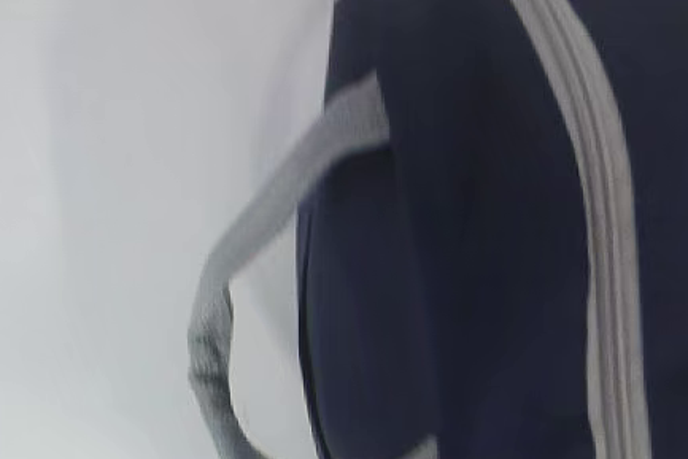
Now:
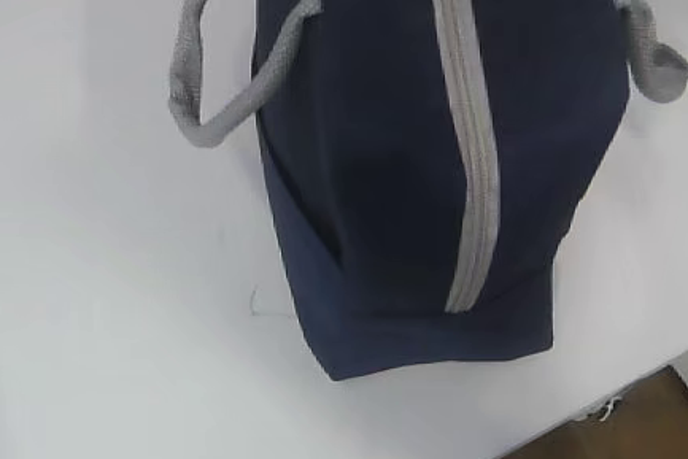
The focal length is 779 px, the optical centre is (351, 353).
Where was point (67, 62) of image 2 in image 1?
[22, 184]
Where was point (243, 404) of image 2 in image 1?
out of view
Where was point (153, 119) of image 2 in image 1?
[141, 271]
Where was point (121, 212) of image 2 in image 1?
[111, 407]
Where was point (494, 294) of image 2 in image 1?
out of view
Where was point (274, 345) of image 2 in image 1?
out of view
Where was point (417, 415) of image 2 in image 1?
out of view
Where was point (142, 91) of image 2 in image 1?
[123, 227]
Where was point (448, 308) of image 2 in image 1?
out of view
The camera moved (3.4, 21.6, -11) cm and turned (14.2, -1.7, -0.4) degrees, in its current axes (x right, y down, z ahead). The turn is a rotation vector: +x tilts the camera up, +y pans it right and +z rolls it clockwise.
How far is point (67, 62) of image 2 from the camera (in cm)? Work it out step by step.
Match in image 1: (22, 184)
Lens distortion: small
Corrected for the turn = (22, 184) rotated by (-14.2, 1.7, 0.4) degrees = (56, 378)
Parallax in y = 378 - 62 = 316 px
Pixels from centre = 378 - 353 = 25 px
Depth = (focal length * move down - pixels from centre * move ahead) / parallax = (779 * 21.6 - 25 * (-11)) / 316 = (16826.4 - (-275)) / 316 = 17101.4 / 316 = 54.1 cm
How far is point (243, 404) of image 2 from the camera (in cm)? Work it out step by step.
Match in image 1: out of view, so can't triangulate
Depth ≈ 45.0 cm
